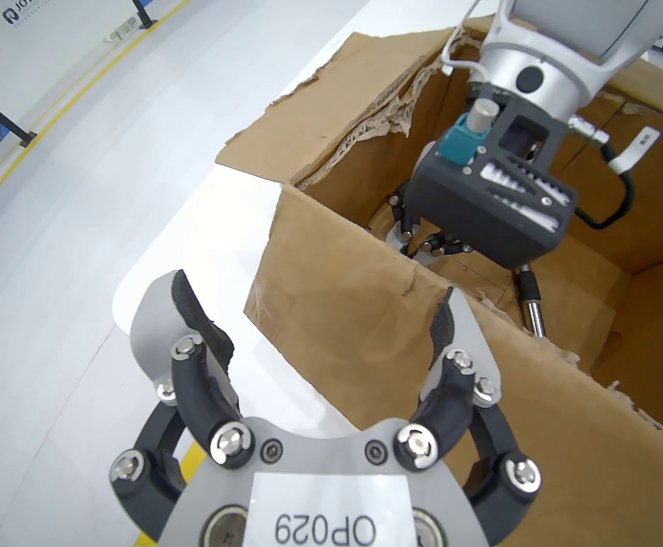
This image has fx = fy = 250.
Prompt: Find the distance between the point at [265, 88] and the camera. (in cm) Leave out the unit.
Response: 140.2

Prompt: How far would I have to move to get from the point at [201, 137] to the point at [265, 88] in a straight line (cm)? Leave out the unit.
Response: 47.5

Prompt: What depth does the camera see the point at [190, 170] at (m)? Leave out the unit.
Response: 1.269

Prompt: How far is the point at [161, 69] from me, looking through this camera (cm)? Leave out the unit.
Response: 161.2

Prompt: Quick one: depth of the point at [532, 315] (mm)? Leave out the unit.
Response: 256

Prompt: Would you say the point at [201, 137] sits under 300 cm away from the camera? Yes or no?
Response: Yes.

